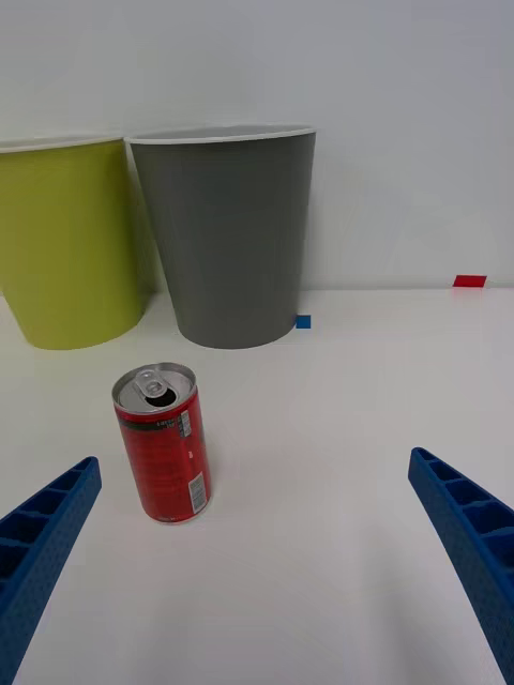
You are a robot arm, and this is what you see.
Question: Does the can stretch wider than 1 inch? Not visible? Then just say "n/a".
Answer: yes

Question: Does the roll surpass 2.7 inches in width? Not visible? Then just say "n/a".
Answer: n/a

